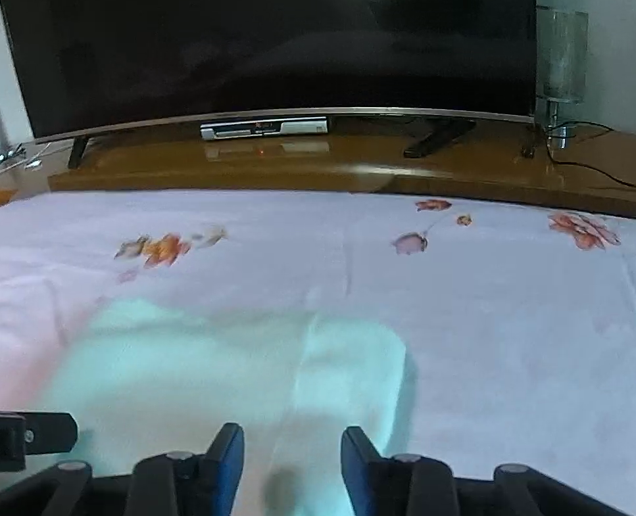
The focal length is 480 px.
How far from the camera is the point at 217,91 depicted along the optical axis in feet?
3.205

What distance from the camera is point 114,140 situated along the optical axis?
46.62 inches

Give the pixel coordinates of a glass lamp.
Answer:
(562, 65)

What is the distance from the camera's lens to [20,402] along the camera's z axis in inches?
10.99

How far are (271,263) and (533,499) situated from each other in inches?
13.48

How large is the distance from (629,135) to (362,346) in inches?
40.62

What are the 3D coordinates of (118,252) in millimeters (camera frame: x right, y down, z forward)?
(-189, -8, 443)

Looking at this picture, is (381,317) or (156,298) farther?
(156,298)

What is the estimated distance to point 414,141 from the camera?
2.936 ft

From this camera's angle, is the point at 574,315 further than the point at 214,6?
No

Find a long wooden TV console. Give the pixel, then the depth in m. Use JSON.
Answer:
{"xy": [371, 170], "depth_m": 0.821}

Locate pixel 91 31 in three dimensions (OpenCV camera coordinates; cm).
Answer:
(-50.5, -53.9, 95.8)

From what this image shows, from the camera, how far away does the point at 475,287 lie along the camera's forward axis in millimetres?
357

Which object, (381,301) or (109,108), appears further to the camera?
(109,108)

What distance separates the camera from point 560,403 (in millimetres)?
246

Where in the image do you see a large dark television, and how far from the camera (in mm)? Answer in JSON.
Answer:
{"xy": [265, 6], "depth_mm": 853}

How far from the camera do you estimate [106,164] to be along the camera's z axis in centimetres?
105.1

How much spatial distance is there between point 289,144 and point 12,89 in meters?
1.157

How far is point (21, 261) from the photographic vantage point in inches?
17.76

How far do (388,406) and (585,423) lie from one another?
115mm
